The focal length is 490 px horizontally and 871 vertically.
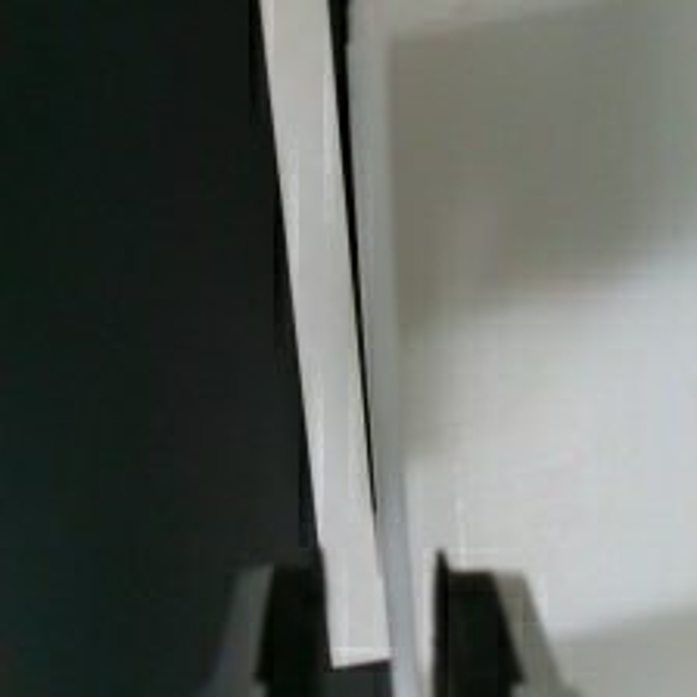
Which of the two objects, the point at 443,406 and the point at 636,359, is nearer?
the point at 443,406

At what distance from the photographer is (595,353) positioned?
7.74 inches

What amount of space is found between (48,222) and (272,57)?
9.8 cm

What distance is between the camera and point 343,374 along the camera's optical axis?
0.180m

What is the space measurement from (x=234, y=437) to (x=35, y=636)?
104 millimetres

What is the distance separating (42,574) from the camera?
0.210 m

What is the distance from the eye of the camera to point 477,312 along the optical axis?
5.85 inches

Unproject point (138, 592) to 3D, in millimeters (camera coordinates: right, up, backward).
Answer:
(-93, -61, -213)

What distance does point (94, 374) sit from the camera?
19.7cm

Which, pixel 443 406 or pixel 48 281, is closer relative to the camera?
pixel 443 406

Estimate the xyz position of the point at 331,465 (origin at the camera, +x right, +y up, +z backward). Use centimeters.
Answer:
(-0.8, -2.6, -18.6)

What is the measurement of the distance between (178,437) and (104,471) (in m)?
0.032

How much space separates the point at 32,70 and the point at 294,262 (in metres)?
0.104

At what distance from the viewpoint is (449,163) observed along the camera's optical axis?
142 millimetres

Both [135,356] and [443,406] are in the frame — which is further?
[135,356]

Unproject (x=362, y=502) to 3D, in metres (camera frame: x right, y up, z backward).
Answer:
(0.003, -0.035, -0.190)

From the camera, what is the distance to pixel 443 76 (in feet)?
0.452

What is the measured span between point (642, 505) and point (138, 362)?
8.27 inches

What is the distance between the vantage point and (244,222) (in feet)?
0.619

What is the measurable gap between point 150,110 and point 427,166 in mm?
106

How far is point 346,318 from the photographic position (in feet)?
0.577
